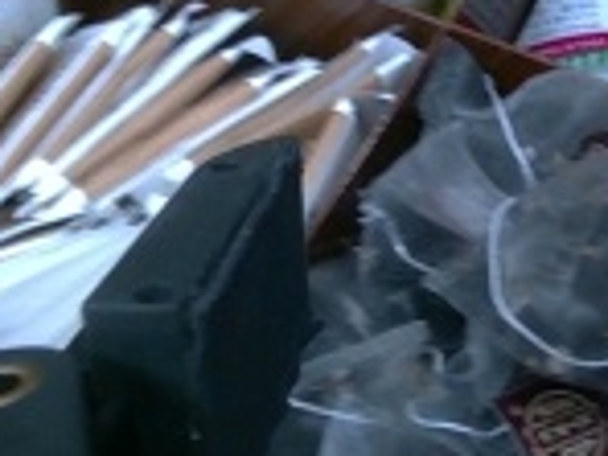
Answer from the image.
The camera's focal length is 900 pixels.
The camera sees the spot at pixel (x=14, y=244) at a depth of eight inches.
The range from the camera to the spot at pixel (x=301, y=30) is nine inches.
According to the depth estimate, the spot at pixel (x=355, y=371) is six inches from the camera.
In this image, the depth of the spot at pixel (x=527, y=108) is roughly seven inches.
